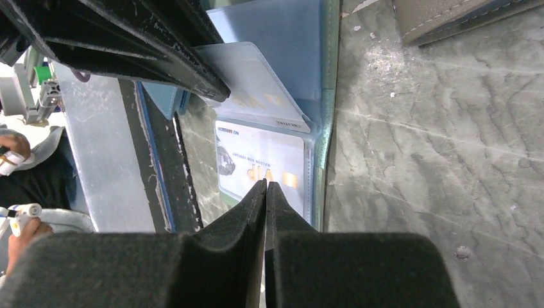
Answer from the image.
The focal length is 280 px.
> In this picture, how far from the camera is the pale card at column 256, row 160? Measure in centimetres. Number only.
18.5
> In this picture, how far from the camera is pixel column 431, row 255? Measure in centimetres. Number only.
3.2
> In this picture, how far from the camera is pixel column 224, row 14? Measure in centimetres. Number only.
17.9
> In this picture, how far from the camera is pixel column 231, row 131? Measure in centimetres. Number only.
19.7
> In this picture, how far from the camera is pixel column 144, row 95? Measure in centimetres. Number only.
31.3
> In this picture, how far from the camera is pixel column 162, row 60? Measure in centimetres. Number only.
13.0
